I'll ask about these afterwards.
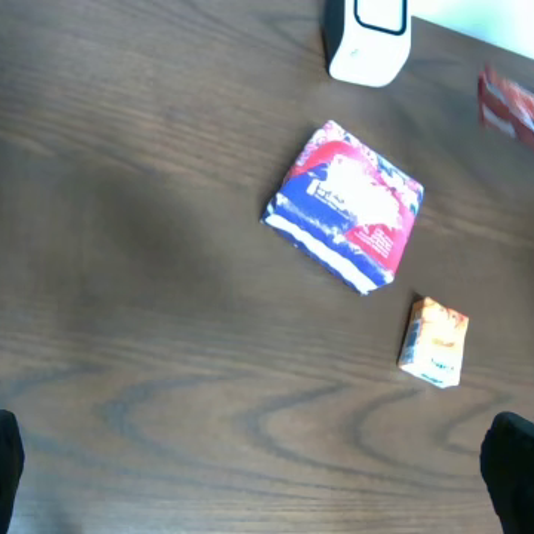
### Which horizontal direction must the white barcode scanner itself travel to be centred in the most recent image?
left

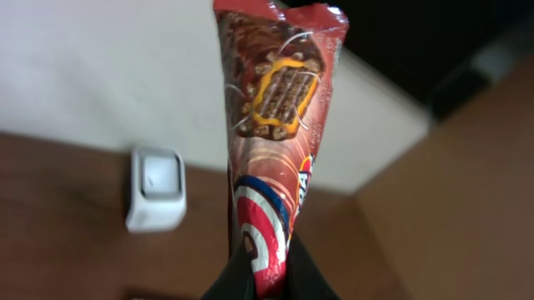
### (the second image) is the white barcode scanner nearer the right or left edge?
left

